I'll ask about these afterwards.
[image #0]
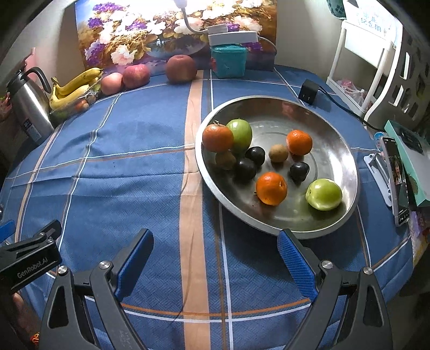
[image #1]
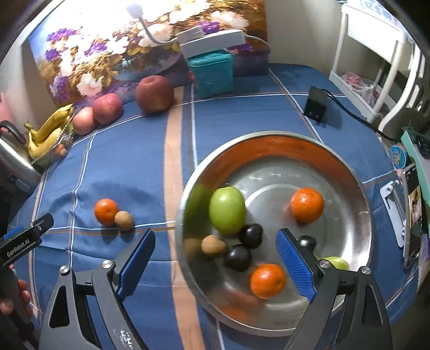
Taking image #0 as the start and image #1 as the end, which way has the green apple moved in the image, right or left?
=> Left
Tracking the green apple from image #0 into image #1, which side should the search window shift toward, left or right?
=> Left
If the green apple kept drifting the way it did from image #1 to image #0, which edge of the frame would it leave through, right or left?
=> Right
